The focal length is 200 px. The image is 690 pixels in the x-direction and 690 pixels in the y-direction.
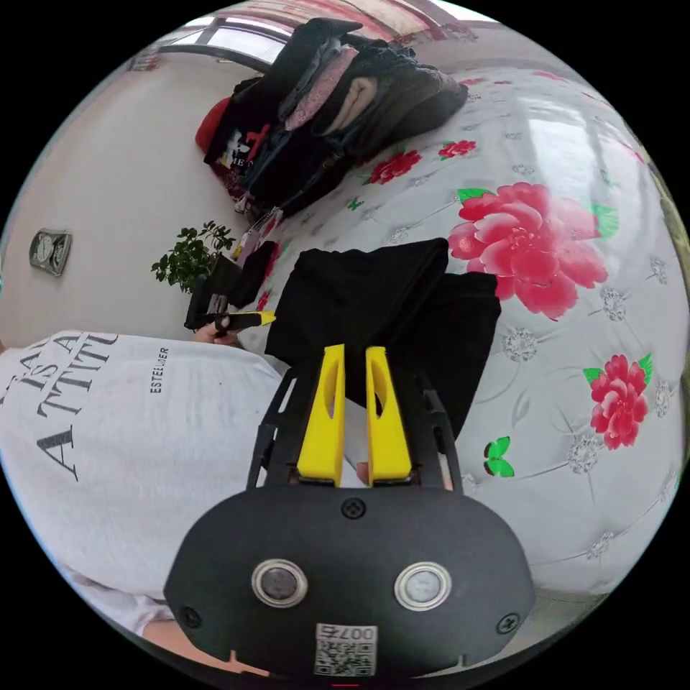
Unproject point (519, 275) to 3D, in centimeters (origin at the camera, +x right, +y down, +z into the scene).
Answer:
(17.3, -7.6, 15.0)

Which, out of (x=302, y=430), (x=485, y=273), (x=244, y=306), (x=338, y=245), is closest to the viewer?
(x=302, y=430)

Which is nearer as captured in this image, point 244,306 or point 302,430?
point 302,430

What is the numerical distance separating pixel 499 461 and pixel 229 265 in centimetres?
110.8

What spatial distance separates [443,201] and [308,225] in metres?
0.42

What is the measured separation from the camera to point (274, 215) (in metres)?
0.85

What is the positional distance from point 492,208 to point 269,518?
335 millimetres

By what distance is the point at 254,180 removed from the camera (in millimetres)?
493

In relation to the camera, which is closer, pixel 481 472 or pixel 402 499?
pixel 402 499

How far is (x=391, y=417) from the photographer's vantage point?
2.94 inches

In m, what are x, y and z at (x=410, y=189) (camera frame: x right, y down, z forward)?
(0.113, -0.290, 0.283)

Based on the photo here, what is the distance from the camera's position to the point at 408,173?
298 mm

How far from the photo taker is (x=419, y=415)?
0.07m

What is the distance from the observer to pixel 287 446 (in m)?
0.07

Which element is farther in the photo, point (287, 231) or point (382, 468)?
point (287, 231)

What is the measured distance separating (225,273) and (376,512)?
104.8 cm

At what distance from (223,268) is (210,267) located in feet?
0.21

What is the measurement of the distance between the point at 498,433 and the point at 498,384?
43 mm

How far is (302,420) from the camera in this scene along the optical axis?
75 mm

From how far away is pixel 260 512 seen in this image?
1.63 inches

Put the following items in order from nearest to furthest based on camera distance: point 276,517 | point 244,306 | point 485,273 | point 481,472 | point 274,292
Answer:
point 276,517
point 481,472
point 485,273
point 274,292
point 244,306

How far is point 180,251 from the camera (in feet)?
2.25

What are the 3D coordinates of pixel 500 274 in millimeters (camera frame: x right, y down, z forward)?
(159, -79, 164)
